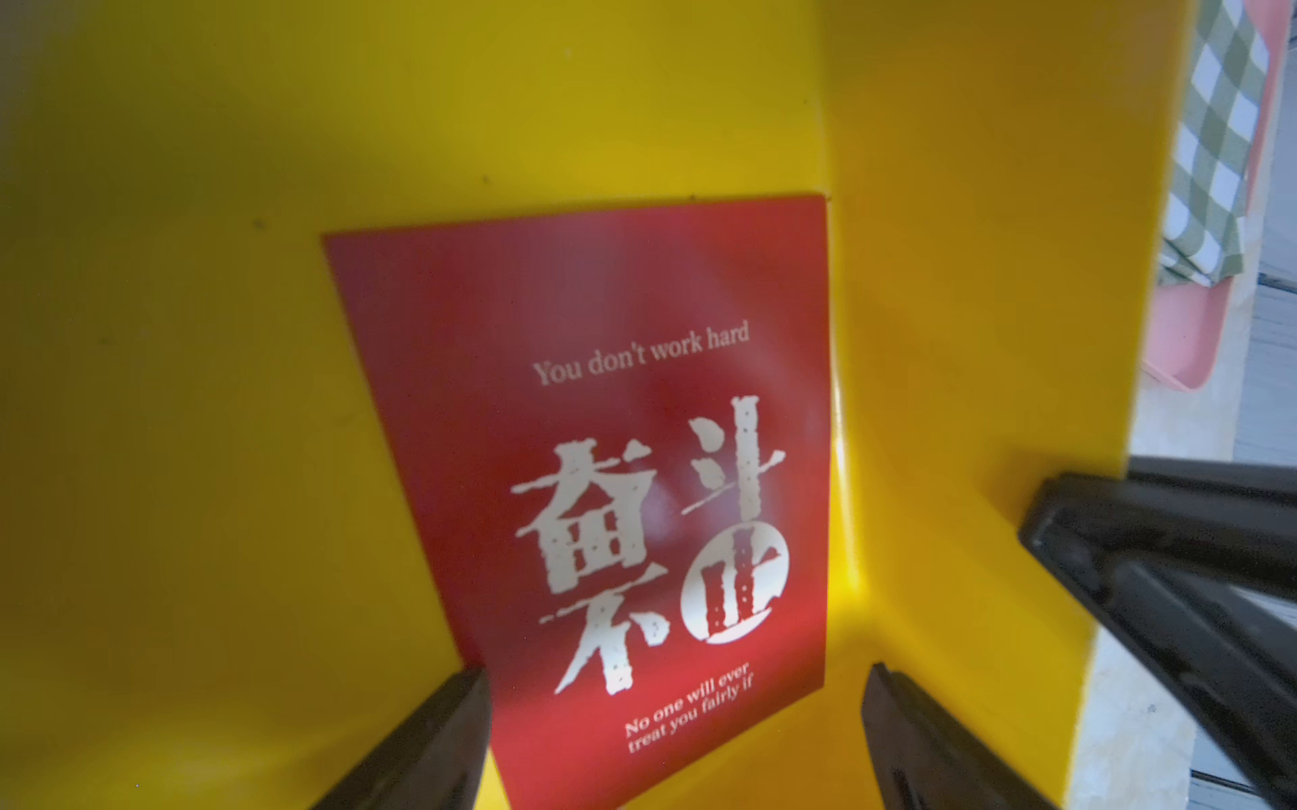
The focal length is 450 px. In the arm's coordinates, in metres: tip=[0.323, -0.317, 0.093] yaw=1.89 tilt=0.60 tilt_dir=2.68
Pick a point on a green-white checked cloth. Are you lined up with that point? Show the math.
Green-white checked cloth: at (1200, 257)
Spot straight below the gripper: (639, 652)
Gap right in the image ≈ 0.400 m
Gap up in the image ≈ 0.142 m
Image right, in the arm's axes = (cos(yaw), sin(yaw)) = (cos(1.89), sin(1.89)) = (-0.314, 0.949)
Image up, in the arm's axes = (-sin(yaw), cos(yaw)) = (-0.949, -0.314)
Move = gap right · image right + gap up · image up = 0.400 · (-0.314, 0.949) + 0.142 · (-0.949, -0.314) = (-0.260, 0.335) m
Goal = tip + move = (0.323, -0.317) + (-0.260, 0.335) = (0.063, 0.018) m
Length of the move = √((-0.260)² + 0.335²) = 0.424 m
Lined up (within 0.02 m)? 0.424 ≥ 0.02, so no
